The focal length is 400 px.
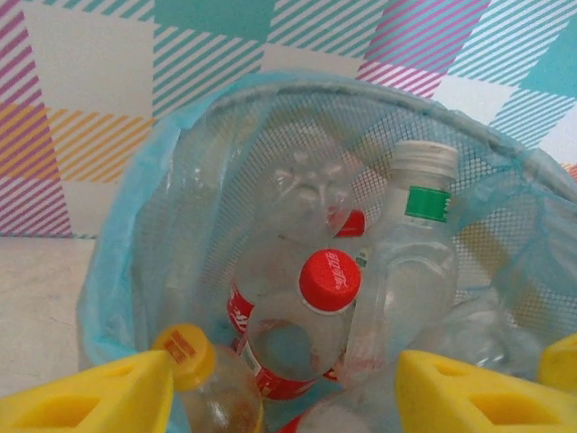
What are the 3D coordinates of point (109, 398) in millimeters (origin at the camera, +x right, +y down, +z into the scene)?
(-31, 31, 66)

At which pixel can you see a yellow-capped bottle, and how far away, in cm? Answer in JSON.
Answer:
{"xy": [206, 382], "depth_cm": 19.4}

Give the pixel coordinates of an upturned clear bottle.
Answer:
(307, 191)

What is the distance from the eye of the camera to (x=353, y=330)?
0.236m

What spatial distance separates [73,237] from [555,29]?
53.7cm

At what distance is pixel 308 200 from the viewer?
0.835 ft

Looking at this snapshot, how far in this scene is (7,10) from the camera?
0.270 m

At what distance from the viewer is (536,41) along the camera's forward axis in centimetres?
36.4

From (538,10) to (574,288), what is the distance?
0.256 m

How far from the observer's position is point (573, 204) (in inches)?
8.95

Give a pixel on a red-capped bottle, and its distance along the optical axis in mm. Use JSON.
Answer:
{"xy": [313, 311], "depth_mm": 211}

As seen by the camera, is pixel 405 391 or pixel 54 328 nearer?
pixel 405 391

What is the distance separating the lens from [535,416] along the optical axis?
6.6cm

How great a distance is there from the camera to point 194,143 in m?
0.189

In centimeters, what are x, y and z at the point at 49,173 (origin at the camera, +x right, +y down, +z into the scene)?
(-23.6, -4.3, 38.3)

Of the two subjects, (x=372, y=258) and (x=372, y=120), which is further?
(x=372, y=120)

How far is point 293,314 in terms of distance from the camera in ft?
0.743

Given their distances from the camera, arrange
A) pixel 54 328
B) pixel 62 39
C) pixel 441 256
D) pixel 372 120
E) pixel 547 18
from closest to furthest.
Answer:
pixel 441 256, pixel 372 120, pixel 62 39, pixel 547 18, pixel 54 328

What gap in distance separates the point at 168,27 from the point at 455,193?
243 millimetres

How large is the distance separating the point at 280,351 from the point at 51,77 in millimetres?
278

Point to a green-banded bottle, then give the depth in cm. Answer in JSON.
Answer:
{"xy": [412, 251], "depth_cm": 23.6}
